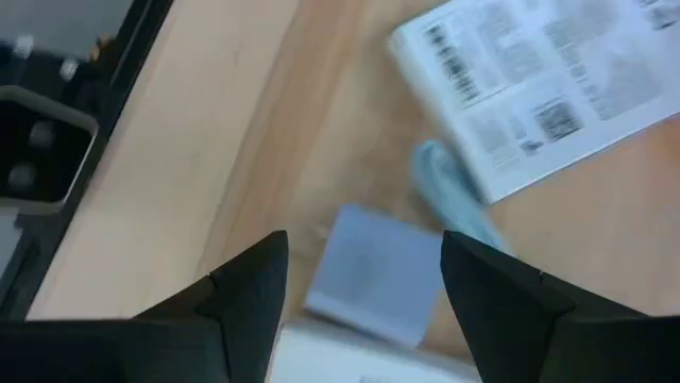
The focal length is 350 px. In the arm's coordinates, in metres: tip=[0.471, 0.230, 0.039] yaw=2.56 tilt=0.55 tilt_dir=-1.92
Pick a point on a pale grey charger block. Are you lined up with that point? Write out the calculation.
Pale grey charger block: pixel (374, 273)
Going straight down, the gripper lands at: (373, 251)
Offset right in the picture ~ 0.001 m
Offset up in the picture ~ -0.008 m
Picture right, in the arm's axes = (cos(yaw), sin(yaw)) = (cos(2.56), sin(2.56)) = (-0.836, 0.549)
Picture up, in the arm's axes = (-sin(yaw), cos(yaw)) = (-0.549, -0.836)
Move = offset right * picture right + offset up * picture up = 0.001 * (-0.836, 0.549) + (-0.008) * (-0.549, -0.836) = (0.004, 0.007) m
New position = tip + move = (0.471, 0.230) + (0.004, 0.007) = (0.475, 0.237) m
Length of the move = sqrt(0.004**2 + 0.007**2) = 0.008 m
Lined up (within 0.02 m)? 0.008 < 0.02, so yes
